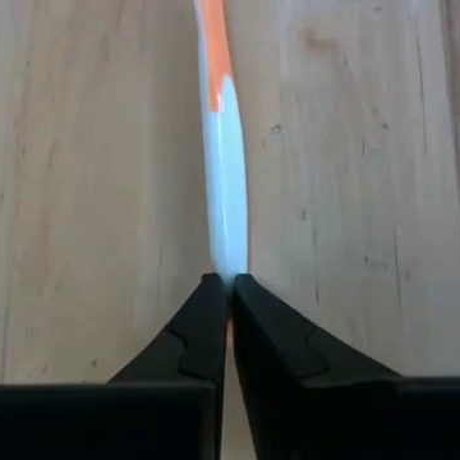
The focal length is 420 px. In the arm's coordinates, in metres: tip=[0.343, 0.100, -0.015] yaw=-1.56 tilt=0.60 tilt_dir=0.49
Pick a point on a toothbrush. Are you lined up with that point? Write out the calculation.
Toothbrush: at (225, 164)
Where the gripper would land if lowered vertically: (235, 295)
Offset right in the picture ≈ 0.001 m
Offset up in the picture ≈ 0.030 m
Picture right, in the arm's axes = (cos(yaw), sin(yaw)) = (cos(-1.56), sin(-1.56)) = (0.011, -1.000)
Picture up, in the arm's axes = (-sin(yaw), cos(yaw)) = (1.000, 0.011)
Move = offset right × picture right + offset up × picture up = 0.001 × (0.011, -1.000) + 0.030 × (1.000, 0.011) = (0.030, -0.001) m
Target = tip + move = (0.343, 0.100) + (0.030, -0.001) = (0.373, 0.099) m
Distance to move = √(0.030² + (-0.001)²) = 0.030 m
Lined up (within 0.02 m)? 0.030 ≥ 0.02, so no
